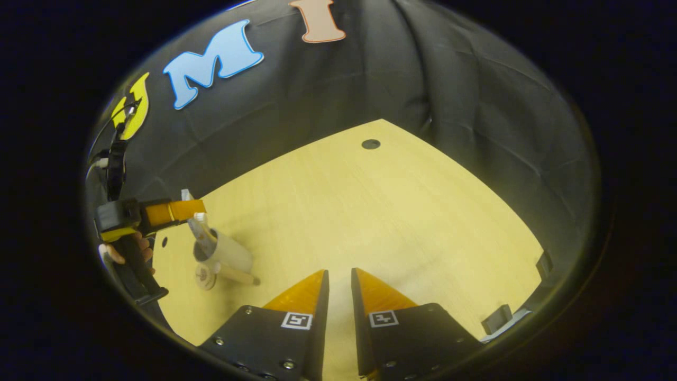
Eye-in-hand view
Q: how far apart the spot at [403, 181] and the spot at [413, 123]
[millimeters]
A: 493 mm
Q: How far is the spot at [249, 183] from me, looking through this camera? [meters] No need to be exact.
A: 0.49 m
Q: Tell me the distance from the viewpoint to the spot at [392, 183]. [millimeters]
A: 359 mm
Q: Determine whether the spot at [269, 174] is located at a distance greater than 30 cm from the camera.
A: Yes
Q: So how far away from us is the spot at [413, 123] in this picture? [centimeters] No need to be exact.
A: 66 cm
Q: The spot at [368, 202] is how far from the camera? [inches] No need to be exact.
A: 13 in
